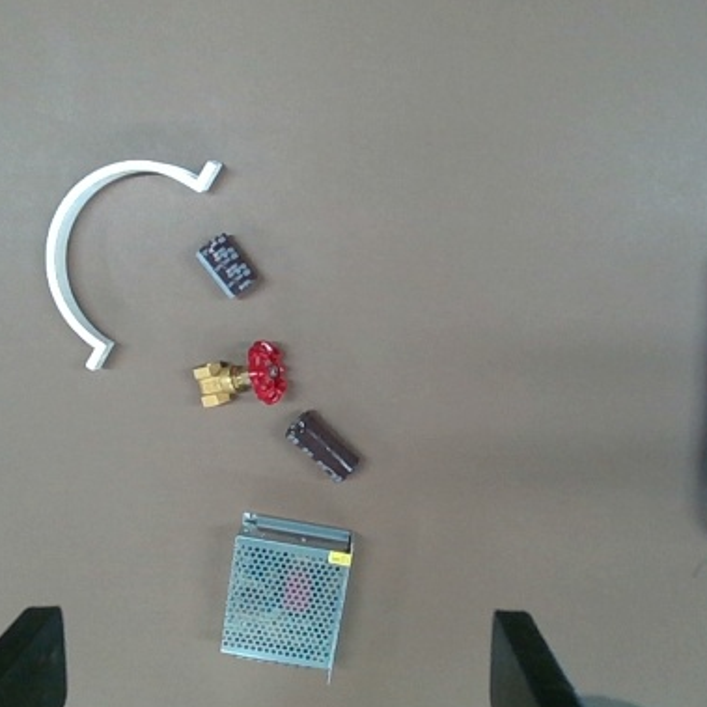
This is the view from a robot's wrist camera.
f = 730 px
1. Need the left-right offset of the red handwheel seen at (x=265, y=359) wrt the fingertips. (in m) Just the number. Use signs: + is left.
0.036
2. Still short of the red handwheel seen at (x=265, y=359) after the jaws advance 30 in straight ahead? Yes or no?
no
